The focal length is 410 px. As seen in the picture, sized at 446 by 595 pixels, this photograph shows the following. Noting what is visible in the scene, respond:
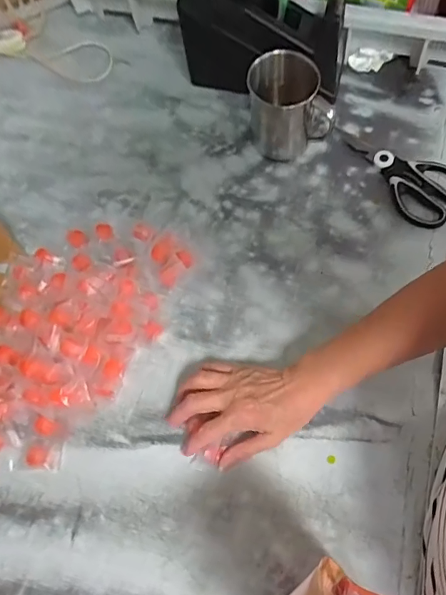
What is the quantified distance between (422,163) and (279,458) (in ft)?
1.34

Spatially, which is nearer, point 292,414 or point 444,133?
point 292,414

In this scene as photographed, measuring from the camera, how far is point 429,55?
62.6 centimetres

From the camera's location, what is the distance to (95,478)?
416 millimetres

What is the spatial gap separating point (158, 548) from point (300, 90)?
21.86 inches

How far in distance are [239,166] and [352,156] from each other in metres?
0.15

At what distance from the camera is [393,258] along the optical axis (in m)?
0.51

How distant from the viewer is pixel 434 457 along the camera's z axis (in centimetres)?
37.2

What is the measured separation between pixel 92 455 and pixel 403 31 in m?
0.63

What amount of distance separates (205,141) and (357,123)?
0.676 feet

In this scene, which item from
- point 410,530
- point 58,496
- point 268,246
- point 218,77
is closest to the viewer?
point 410,530

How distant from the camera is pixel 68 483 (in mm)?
416

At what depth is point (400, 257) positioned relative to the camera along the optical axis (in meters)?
0.51

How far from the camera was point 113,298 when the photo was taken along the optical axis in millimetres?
483

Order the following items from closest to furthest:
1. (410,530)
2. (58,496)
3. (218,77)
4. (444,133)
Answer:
(410,530), (58,496), (444,133), (218,77)

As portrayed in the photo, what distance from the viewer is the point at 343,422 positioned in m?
0.41

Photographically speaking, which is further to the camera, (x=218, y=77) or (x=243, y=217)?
(x=218, y=77)

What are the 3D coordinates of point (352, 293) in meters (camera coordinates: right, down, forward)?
(0.157, 0.002, 0.491)

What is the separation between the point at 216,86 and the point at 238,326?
36.3cm

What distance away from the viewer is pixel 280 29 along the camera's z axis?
0.59 metres

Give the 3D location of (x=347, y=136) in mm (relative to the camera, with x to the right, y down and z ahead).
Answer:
(172, -197, 605)

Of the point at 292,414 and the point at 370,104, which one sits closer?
the point at 292,414

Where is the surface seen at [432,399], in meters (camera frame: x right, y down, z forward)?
(0.228, 0.112, 0.407)
